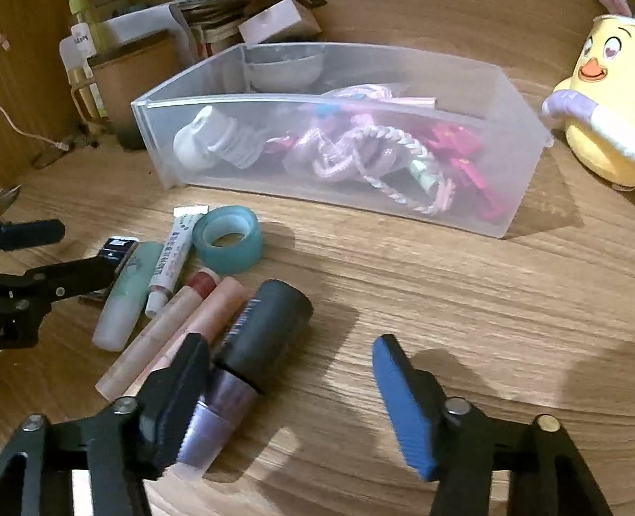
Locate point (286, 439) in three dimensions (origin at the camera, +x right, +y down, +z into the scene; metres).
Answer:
(-0.011, 0.072, 0.116)

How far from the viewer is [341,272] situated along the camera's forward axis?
0.175 metres

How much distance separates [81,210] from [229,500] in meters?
0.259

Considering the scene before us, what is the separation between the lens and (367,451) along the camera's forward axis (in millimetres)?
112

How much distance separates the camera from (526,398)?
118 millimetres

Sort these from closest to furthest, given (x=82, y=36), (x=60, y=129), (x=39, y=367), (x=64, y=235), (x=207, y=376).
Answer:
1. (x=207, y=376)
2. (x=39, y=367)
3. (x=64, y=235)
4. (x=82, y=36)
5. (x=60, y=129)

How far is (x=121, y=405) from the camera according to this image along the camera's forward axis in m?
0.067

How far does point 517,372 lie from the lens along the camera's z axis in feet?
0.418

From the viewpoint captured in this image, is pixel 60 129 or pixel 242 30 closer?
pixel 242 30

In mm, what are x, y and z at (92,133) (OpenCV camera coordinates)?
(-296, -169, 342)

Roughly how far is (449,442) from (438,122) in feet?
0.452

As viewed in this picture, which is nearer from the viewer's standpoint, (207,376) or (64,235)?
(207,376)

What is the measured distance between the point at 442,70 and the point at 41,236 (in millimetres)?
354

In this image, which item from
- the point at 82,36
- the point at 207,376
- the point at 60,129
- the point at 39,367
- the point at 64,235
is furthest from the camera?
the point at 60,129

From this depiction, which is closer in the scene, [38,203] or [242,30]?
[38,203]

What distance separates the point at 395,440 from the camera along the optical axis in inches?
4.47

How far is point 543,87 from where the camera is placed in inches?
11.52

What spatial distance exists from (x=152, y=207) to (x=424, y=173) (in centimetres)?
19.1

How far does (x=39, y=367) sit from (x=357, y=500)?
181mm

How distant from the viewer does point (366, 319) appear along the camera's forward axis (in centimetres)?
15.4

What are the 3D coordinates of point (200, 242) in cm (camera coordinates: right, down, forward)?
(-6.4, -0.9, 17.3)

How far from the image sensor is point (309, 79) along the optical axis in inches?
11.60

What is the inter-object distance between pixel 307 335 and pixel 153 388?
3.29 inches
